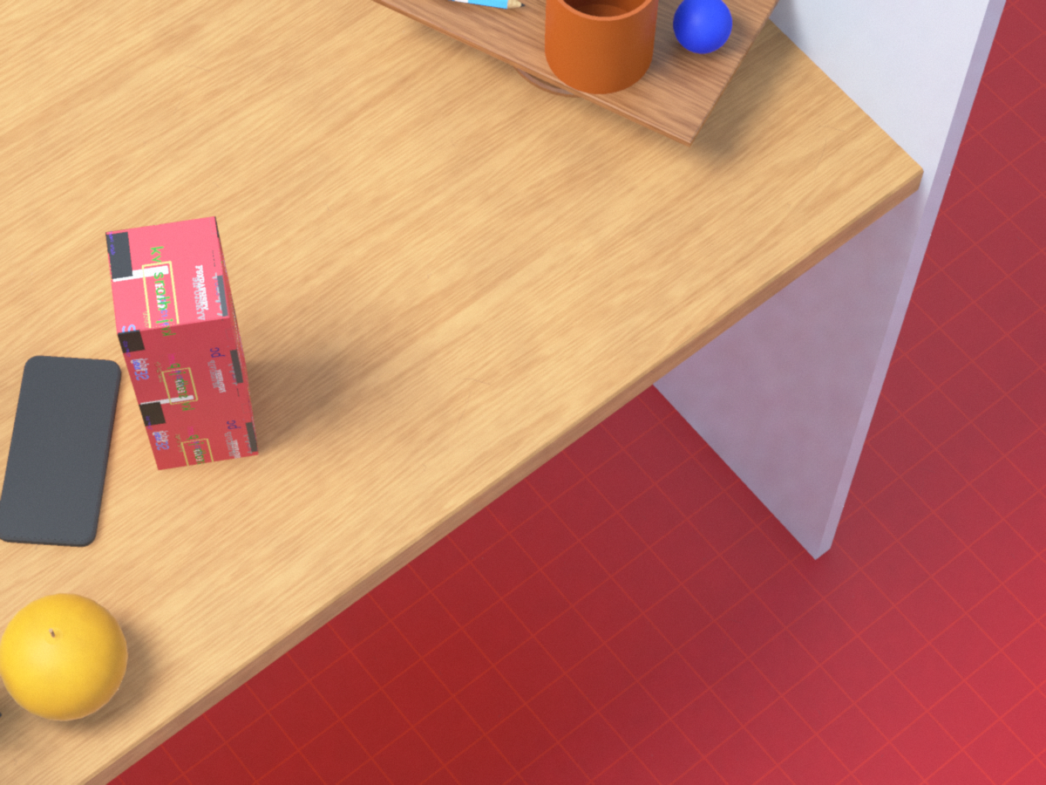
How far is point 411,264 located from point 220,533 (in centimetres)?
24.7

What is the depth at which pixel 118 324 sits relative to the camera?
58.40 inches

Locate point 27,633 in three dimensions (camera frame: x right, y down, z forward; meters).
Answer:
(-0.317, 0.154, 1.529)

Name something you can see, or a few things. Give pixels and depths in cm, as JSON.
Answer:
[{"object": "box", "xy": [182, 341], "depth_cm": 150.4}, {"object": "phone", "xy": [59, 451], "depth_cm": 165.9}]

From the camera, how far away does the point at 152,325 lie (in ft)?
4.866

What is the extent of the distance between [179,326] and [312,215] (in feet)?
0.950

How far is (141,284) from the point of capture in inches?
58.90

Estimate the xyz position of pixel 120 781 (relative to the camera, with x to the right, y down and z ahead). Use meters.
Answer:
(-0.390, 0.378, 2.322)

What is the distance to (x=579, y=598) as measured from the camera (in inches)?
94.93

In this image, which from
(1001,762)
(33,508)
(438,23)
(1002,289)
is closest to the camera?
(33,508)

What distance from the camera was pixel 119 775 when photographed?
2.324 m

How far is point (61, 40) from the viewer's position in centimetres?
182.2

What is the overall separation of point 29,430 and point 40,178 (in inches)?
8.30

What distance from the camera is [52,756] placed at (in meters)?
1.570

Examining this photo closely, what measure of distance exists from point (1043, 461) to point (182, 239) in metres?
1.244

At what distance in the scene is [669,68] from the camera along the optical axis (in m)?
1.740

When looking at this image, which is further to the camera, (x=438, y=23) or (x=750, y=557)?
(x=750, y=557)

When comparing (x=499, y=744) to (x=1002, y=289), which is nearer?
(x=499, y=744)
